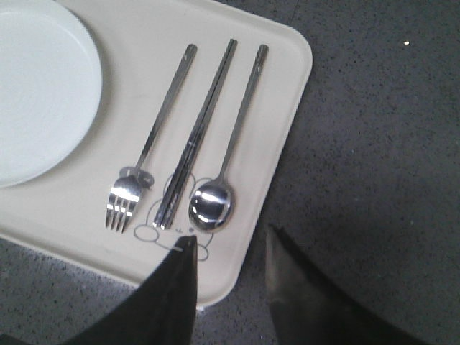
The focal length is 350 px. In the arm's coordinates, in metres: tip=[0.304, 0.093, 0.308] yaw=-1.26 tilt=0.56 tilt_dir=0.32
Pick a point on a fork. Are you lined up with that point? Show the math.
Fork: pixel (125, 195)
Going straight down, the gripper lands at: (236, 245)
Offset right in the image ≈ -0.096 m
Offset up in the image ≈ 0.044 m
Image right, in the arm's axes = (cos(yaw), sin(yaw)) = (cos(-1.26), sin(-1.26)) = (0.306, -0.952)
Image up, in the arm's axes = (-sin(yaw), cos(yaw)) = (0.952, 0.306)
Move = offset right × image right + offset up × image up = -0.096 × (0.306, -0.952) + 0.044 × (0.952, 0.306) = (0.013, 0.105) m
Goal = tip + move = (0.304, 0.093) + (0.013, 0.105) = (0.317, 0.198) m
Length of the move = √(0.013² + 0.105²) = 0.106 m
Lined up (within 0.02 m)? 0.106 ≥ 0.02, so no
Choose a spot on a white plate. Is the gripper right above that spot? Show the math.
White plate: pixel (50, 64)
Going straight down, the gripper lands at: (236, 245)
Offset right in the image ≈ -0.167 m
Offset up in the image ≈ 0.166 m
Image right, in the arm's axes = (cos(yaw), sin(yaw)) = (cos(-1.26), sin(-1.26)) = (0.306, -0.952)
Image up, in the arm's axes = (-sin(yaw), cos(yaw)) = (0.952, 0.306)
Move = offset right × image right + offset up × image up = -0.167 × (0.306, -0.952) + 0.166 × (0.952, 0.306) = (0.107, 0.210) m
Goal = tip + move = (0.304, 0.093) + (0.107, 0.210) = (0.411, 0.303) m
Length of the move = √(0.107² + 0.210²) = 0.236 m
Lined up (within 0.02 m)? 0.236 ≥ 0.02, so no
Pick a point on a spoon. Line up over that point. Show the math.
Spoon: pixel (213, 200)
Going straight down, the gripper lands at: (236, 245)
Offset right in the image ≈ -0.020 m
Offset up in the image ≈ 0.038 m
Image right, in the arm's axes = (cos(yaw), sin(yaw)) = (cos(-1.26), sin(-1.26)) = (0.306, -0.952)
Image up, in the arm's axes = (-sin(yaw), cos(yaw)) = (0.952, 0.306)
Move = offset right × image right + offset up × image up = -0.020 × (0.306, -0.952) + 0.038 × (0.952, 0.306) = (0.030, 0.031) m
Goal = tip + move = (0.304, 0.093) + (0.030, 0.031) = (0.334, 0.124) m
Length of the move = √(0.030² + 0.031²) = 0.043 m
Lined up before the move (within 0.02 m)? 0.043 ≥ 0.02, so no
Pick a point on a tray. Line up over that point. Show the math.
Tray: pixel (52, 213)
Going straight down, the gripper lands at: (236, 245)
Offset right in the image ≈ -0.159 m
Offset up in the image ≈ 0.030 m
Image right, in the arm's axes = (cos(yaw), sin(yaw)) = (cos(-1.26), sin(-1.26)) = (0.306, -0.952)
Image up, in the arm's axes = (-sin(yaw), cos(yaw)) = (0.952, 0.306)
Move = offset right × image right + offset up × image up = -0.159 × (0.306, -0.952) + 0.030 × (0.952, 0.306) = (-0.020, 0.161) m
Goal = tip + move = (0.304, 0.093) + (-0.020, 0.161) = (0.284, 0.254) m
Length of the move = √((-0.020)² + 0.161²) = 0.162 m
Lined up before the move (within 0.02 m)? 0.162 ≥ 0.02, so no
